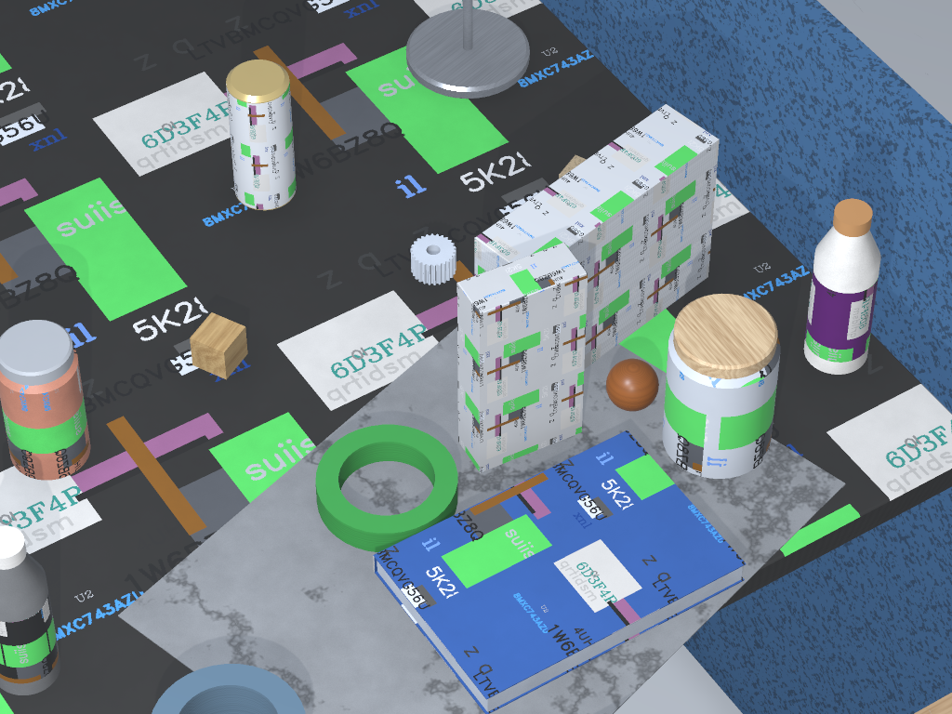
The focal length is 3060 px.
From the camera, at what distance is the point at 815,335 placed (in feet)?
8.174

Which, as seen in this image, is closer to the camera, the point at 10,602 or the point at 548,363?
the point at 10,602

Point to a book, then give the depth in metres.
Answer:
(558,570), 2.347 metres

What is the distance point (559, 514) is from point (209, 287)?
392 millimetres

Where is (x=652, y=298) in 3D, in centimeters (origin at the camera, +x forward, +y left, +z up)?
(253.2, -14.6, 4.8)

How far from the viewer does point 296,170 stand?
2.674 m

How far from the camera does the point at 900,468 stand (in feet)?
8.019

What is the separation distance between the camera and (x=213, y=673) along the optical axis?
7.375 feet

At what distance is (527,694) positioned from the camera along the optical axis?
90.33 inches

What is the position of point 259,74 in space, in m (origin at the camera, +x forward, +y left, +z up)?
(2.559, 0.181, 0.236)

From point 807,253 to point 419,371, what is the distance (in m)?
0.472

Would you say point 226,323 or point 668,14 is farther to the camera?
point 668,14

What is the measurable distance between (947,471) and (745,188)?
0.502m

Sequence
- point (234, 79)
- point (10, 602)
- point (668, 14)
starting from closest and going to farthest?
point (10, 602) < point (234, 79) < point (668, 14)

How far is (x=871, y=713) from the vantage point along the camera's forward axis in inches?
121.79

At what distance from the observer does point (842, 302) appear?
8.033 ft

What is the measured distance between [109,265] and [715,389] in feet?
1.843

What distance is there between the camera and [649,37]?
290.5cm
